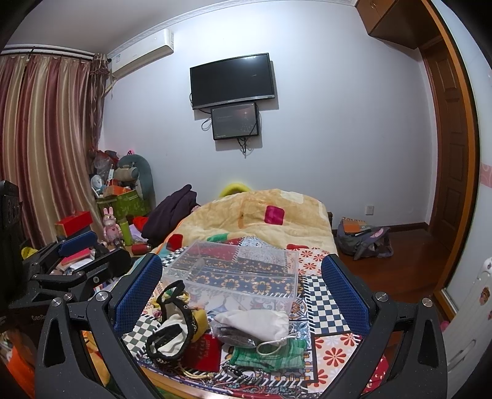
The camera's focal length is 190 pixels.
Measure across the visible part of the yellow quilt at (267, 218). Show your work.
Real size ≈ 69.4 cm
Edge pixels: (189, 215), (329, 222)
Size in pixels = √((329 − 189)² + (222 − 215)²) = 140 px
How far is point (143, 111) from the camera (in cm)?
166.6
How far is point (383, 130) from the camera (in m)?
1.272
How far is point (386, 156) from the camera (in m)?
1.338
